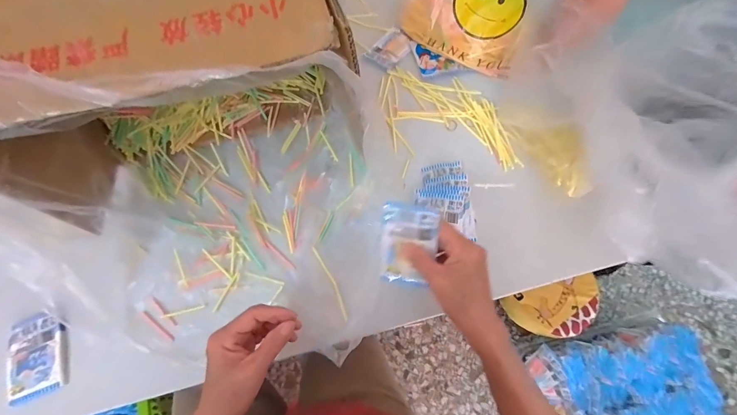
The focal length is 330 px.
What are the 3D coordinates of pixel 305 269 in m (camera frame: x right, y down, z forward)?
(-0.091, 0.089, 0.482)

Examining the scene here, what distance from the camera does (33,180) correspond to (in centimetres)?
36.8

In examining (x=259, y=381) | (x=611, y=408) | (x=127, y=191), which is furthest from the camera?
(x=611, y=408)

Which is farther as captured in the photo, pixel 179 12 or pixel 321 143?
pixel 321 143

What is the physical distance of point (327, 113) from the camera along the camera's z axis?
0.572m

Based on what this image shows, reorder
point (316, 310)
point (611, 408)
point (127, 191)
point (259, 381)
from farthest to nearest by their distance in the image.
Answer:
point (611, 408) > point (127, 191) > point (316, 310) > point (259, 381)

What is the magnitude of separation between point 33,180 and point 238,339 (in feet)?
0.940

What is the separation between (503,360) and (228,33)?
41.7 cm

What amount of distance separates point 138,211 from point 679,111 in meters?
0.769

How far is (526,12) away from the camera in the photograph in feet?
1.730

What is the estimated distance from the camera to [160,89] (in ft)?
1.025

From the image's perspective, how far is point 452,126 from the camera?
1.872 ft

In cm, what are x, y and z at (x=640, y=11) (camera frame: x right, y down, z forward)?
(34.6, -24.9, 42.2)

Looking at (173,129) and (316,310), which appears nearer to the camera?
(316,310)

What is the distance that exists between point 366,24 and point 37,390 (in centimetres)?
76.5

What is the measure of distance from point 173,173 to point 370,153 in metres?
0.326

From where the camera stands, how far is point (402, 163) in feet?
1.795

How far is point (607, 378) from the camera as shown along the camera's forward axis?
85.5 centimetres

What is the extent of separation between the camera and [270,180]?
21.11 inches

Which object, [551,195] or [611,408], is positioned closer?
[551,195]

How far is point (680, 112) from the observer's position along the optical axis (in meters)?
0.426

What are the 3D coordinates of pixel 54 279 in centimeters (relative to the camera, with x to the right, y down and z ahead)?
(-39.1, 9.0, 41.9)

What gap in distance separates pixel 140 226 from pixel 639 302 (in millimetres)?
1395
